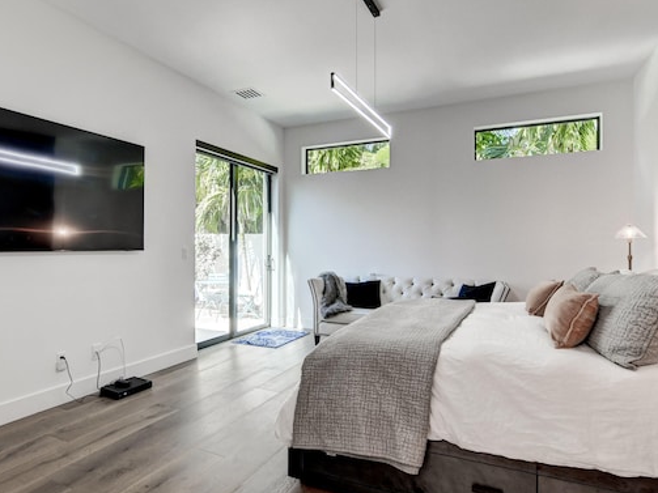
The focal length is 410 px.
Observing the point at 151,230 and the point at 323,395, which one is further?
the point at 151,230

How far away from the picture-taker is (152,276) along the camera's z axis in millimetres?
3916

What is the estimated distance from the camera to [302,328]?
19.6ft

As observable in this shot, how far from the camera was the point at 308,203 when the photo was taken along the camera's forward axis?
604 cm

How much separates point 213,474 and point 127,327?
1.95m

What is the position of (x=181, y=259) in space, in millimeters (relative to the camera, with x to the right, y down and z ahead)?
(-1562, 137, 4260)

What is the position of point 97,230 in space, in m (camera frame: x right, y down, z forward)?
(-1.92, -0.13, 3.31)

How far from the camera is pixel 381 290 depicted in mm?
5237

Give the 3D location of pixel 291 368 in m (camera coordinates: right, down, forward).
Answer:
(-0.38, 1.20, 4.06)

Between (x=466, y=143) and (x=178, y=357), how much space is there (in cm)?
416

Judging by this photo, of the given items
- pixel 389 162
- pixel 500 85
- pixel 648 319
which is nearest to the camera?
pixel 648 319

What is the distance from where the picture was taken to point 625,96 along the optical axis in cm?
456

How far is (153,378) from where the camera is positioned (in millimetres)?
3700

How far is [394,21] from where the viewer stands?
3.29 m

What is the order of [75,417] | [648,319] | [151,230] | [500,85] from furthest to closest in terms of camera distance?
[500,85] > [151,230] > [75,417] > [648,319]

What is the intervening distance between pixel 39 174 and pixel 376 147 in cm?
404

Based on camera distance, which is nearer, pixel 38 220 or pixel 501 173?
pixel 38 220

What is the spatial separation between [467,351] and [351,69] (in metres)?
3.20

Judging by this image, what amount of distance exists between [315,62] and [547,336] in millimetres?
3121

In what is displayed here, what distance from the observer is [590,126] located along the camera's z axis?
476 cm

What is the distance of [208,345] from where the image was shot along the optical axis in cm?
487

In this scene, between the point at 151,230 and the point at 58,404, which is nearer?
the point at 58,404

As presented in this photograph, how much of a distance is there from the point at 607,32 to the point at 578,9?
56 cm
